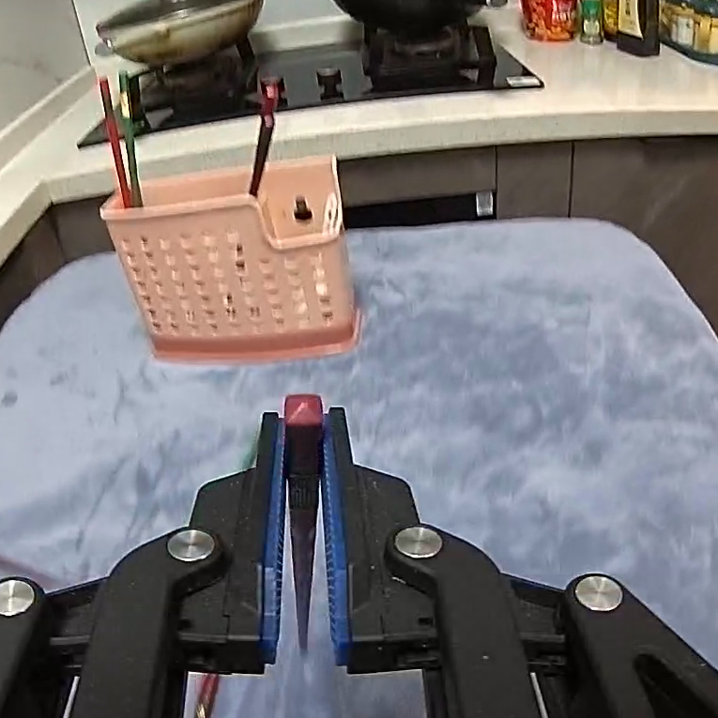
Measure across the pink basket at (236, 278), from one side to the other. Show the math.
True size ≈ 16.5 cm
Edges: (216, 170), (243, 360)
Size in the image = sqrt((243 - 216)^2 + (360 - 170)^2) = 192 px
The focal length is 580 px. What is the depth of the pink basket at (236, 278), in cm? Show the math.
Depth = focal length * true size / size in the image = 580 * 16.5 / 192 = 49.8 cm
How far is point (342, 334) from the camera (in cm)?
48.4
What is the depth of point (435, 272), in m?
0.550
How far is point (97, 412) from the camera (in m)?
0.471
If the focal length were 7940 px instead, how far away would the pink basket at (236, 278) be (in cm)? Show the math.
Depth = focal length * true size / size in the image = 7940 * 16.5 / 192 = 682.3 cm
